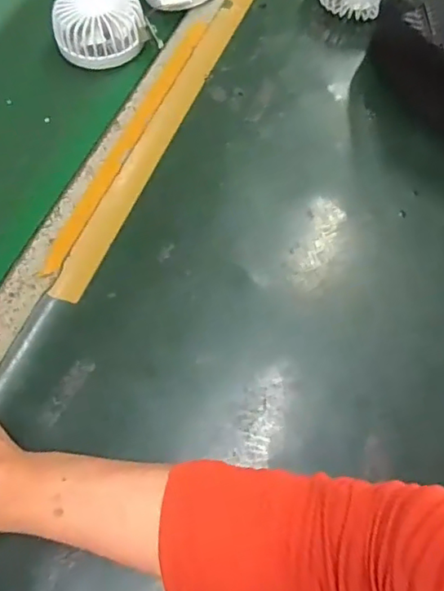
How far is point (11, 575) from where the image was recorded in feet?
1.152

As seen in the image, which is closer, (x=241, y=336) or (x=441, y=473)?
(x=441, y=473)

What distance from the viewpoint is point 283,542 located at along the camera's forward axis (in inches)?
11.94

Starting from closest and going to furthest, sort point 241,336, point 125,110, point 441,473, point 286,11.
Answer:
point 441,473 → point 241,336 → point 125,110 → point 286,11

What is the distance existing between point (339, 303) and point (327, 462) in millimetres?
121

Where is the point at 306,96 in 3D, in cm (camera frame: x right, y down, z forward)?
(7.8, -18.4, 50.9)

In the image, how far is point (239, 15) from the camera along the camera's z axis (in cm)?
55.3

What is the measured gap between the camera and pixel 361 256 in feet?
1.484

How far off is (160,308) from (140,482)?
142 millimetres

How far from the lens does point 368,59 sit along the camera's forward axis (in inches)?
20.72

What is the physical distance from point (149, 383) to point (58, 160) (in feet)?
0.768

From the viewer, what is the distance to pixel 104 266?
0.443m

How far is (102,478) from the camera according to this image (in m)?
0.333

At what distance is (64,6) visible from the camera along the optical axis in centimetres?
51.5

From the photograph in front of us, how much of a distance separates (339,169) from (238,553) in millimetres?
317

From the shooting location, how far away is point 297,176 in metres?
0.477

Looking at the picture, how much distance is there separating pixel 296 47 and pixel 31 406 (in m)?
0.409

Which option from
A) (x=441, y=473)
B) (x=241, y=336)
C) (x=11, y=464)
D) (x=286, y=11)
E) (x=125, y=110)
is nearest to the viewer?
(x=11, y=464)

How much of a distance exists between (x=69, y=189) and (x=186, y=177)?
10.0 cm

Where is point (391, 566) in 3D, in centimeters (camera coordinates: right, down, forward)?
(8.3, 13.3, 28.1)

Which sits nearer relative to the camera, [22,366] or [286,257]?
[22,366]

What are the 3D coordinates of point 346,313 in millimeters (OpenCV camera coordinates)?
(96, 13, 433)
